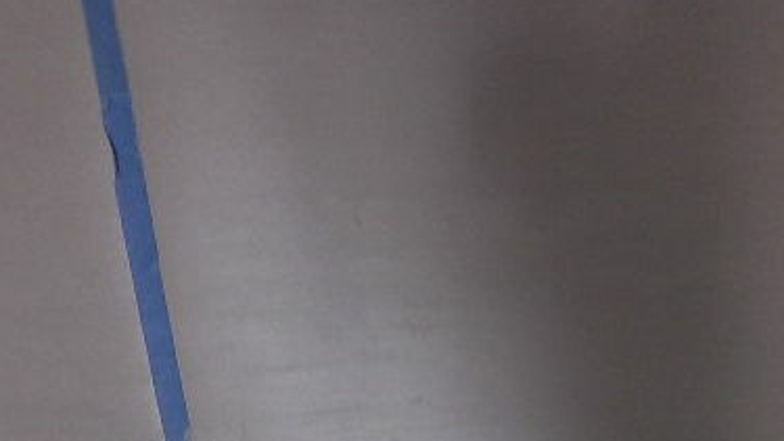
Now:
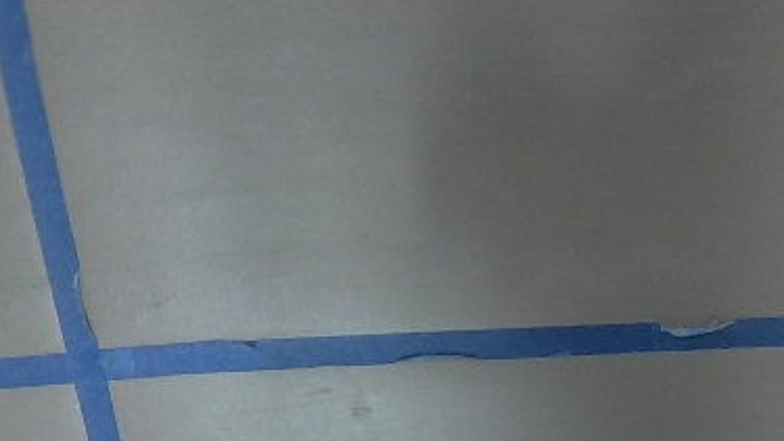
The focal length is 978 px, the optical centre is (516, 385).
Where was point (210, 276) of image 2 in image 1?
[293, 430]
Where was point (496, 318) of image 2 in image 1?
out of view
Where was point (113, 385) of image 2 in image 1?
out of view
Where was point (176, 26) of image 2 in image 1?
[272, 243]
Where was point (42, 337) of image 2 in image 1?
out of view
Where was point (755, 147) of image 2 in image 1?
[733, 326]
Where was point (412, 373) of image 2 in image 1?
out of view
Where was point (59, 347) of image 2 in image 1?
out of view
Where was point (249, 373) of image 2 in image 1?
out of view
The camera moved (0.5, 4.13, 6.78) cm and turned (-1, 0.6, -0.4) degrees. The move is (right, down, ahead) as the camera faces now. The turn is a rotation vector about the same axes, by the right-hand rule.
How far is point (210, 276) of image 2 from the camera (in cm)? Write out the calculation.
Match in image 1: (293, 430)
Lens distortion: small
Without the rotation = (293, 430) rotated by (1, -0.6, 0.4) degrees = (282, 411)
Shift in y = 411 - 276 = 135 px
Pixels from centre = 411 - 385 = 26 px
Depth = (focal length · move down - pixels from centre · move ahead) / shift = (978 · 4.13 - 26 · 6.78) / 135 = (4039.14 - 176.28) / 135 = 3862.86 / 135 = 28.6 cm
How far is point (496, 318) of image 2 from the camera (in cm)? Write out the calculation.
Match in image 1: out of view, so can't triangulate
Depth ≈ 29.4 cm
